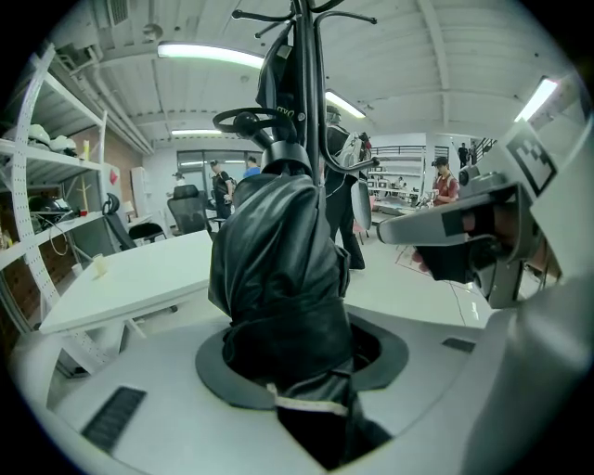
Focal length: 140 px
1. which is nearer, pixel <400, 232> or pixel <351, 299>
Pixel <400, 232> is the nearer one.
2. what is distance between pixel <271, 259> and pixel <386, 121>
Around 4.54 m.
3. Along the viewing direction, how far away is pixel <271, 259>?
About 0.08 m from the camera.
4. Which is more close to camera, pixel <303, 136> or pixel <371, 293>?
Pixel <303, 136> is closest.
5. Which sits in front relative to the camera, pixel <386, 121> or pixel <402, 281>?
Pixel <402, 281>.
